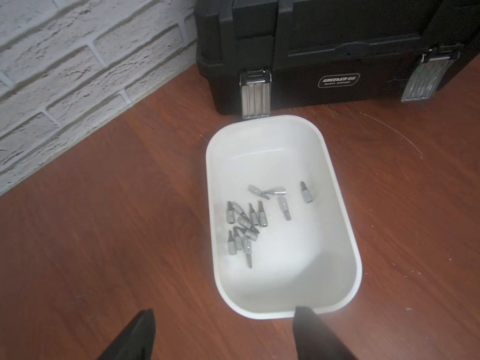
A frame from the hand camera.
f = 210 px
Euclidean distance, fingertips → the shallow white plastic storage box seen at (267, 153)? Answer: Close to 30.1 cm.
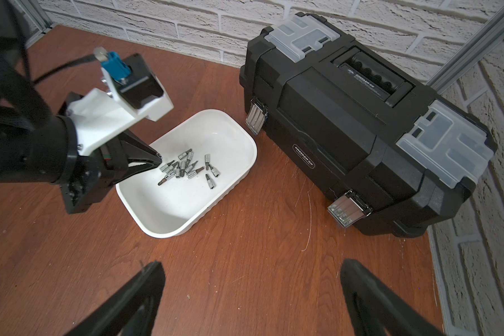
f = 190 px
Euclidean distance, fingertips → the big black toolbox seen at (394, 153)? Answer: Close to 25.1 cm.
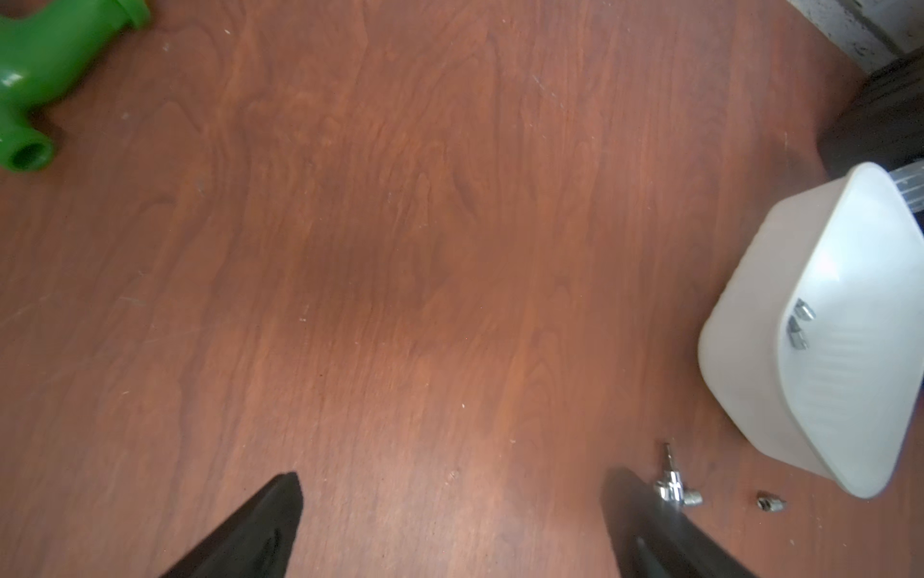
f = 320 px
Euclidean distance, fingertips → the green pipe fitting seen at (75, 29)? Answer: Close to 24.1 cm.
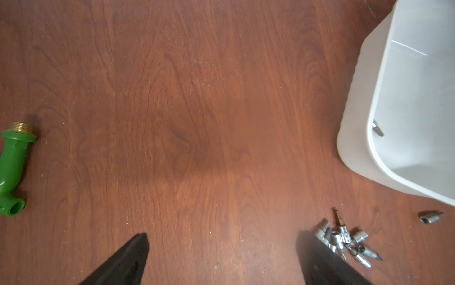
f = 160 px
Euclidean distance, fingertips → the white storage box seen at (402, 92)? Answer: Close to 35.5 cm.
